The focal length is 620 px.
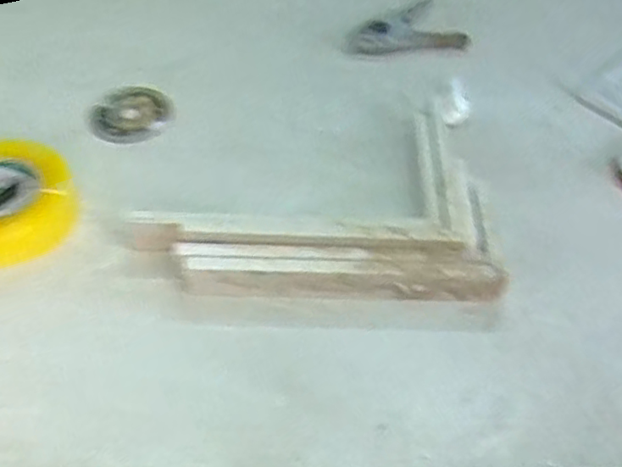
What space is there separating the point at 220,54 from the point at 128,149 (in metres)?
0.19

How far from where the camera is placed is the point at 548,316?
0.61 meters

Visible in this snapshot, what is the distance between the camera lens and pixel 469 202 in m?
0.63

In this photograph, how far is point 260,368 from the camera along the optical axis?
1.866 ft

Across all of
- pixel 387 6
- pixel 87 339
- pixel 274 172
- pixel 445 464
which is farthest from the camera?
pixel 387 6

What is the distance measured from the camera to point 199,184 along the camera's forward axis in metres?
0.70

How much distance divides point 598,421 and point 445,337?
0.15 meters

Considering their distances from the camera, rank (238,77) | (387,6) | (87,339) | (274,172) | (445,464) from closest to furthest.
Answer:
(445,464), (87,339), (274,172), (238,77), (387,6)

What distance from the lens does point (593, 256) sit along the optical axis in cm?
64.3

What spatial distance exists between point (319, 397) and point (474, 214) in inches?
9.35

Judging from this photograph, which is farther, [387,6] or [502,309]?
[387,6]

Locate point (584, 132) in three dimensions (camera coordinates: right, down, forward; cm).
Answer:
(32.8, -12.1, 74.4)

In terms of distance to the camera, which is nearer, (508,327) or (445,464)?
(445,464)

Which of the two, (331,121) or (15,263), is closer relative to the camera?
(15,263)

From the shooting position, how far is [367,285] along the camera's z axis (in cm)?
59.9

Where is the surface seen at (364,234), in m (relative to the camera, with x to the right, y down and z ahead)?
(0.051, 0.001, 0.586)

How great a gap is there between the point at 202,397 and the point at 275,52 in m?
0.47

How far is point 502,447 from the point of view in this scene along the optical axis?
53.5 cm

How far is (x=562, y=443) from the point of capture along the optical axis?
53.8 centimetres

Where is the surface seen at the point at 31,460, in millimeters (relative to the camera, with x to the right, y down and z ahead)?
(-229, 186, 518)

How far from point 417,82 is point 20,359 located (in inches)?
20.77

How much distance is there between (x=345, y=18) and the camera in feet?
2.87

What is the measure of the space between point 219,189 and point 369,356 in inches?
10.06
